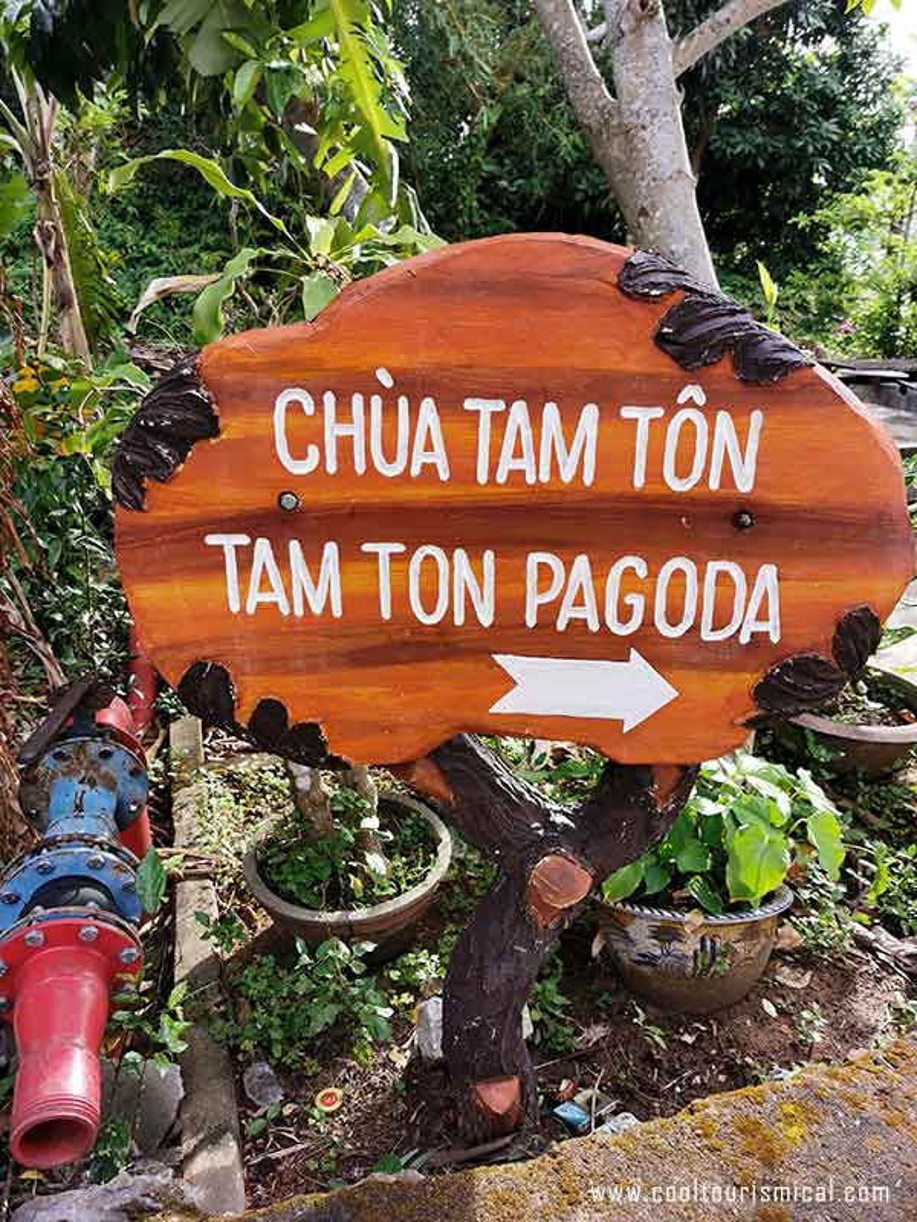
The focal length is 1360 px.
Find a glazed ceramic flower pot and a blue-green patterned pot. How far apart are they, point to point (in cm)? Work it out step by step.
Glazed ceramic flower pot: at (359, 920), depth: about 270.2 cm
Blue-green patterned pot: at (691, 952), depth: about 265.9 cm
Gap in the image plane: about 65.4 cm
Depth gap = 270.2 - 265.9 = 4.3 cm
Total distance = sqrt(gap in the image plane^2 + depth gap^2) = sqrt(65.4^2 + 4.3^2) = 65.5 cm
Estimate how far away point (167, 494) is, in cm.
193.3
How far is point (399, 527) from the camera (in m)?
1.939
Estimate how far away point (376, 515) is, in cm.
193.4
